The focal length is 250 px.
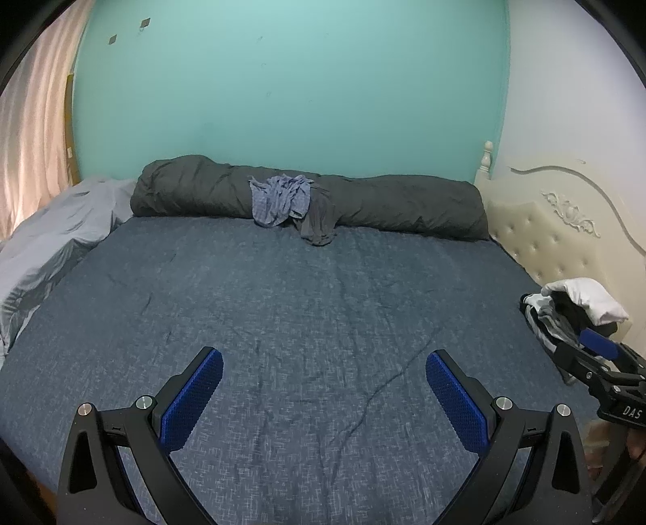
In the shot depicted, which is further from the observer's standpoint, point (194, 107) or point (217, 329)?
point (194, 107)

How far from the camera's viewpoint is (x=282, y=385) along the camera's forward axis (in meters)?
0.452

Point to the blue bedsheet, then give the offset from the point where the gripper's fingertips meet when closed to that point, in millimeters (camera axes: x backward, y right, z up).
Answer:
(283,307), offset (-502, -106, -50)

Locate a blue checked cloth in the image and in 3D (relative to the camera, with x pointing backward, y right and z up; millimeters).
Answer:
(281, 200), at (-953, -173, 294)

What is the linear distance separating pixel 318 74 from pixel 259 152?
51.9 cm

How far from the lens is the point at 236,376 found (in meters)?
0.442

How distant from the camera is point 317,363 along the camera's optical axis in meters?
0.506

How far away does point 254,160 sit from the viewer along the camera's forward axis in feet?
3.852

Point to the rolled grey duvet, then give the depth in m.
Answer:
(404, 206), 1.083 m

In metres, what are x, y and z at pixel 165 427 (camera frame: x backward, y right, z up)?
(-0.055, -0.050, -0.048)

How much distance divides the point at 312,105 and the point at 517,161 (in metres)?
1.116

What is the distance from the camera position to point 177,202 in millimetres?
913

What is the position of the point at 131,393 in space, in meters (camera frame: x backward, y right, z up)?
(-0.338, -0.381, -0.235)

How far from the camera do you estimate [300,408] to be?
420mm

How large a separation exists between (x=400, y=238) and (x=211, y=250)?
0.782m

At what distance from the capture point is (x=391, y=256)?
94.5cm

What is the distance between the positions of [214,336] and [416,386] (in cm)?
46.3

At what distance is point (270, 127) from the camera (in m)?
1.087

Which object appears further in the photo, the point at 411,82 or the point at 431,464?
the point at 411,82

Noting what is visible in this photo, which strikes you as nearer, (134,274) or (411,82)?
(134,274)
